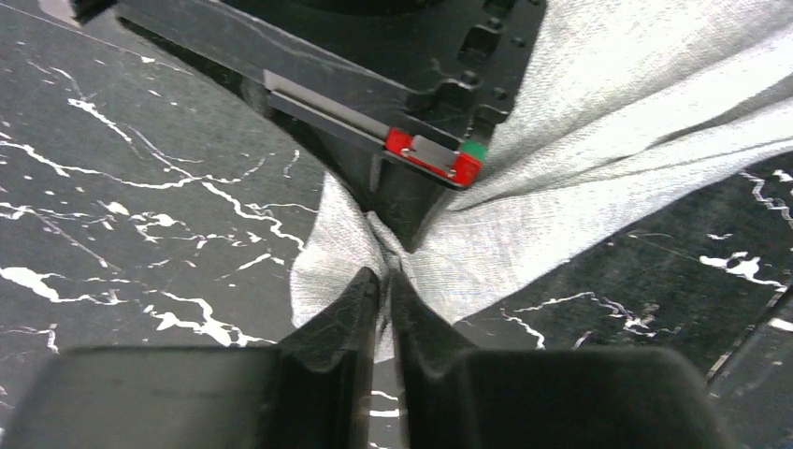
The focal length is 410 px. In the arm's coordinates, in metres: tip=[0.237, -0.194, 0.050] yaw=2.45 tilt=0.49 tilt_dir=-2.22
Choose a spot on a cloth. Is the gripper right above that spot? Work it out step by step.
Cloth: at (654, 108)
Spot straight below the gripper: (384, 251)
Error right in the picture: about 0.100 m
Error up in the picture: about 0.058 m
Picture right, in the arm's axes = (cos(yaw), sin(yaw)) = (cos(2.45), sin(2.45)) = (-0.770, 0.638)
Picture up, in the arm's axes = (-sin(yaw), cos(yaw)) = (-0.638, -0.770)
Move = error right * picture right + error up * picture up = 0.100 * (-0.770, 0.638) + 0.058 * (-0.638, -0.770) = (-0.114, 0.019) m
Target = tip + move = (0.237, -0.194) + (-0.114, 0.019) = (0.123, -0.175) m
Length of the move = sqrt((-0.114)^2 + 0.019^2) = 0.116 m
Lined up (within 0.02 m)? 0.116 >= 0.02, so no
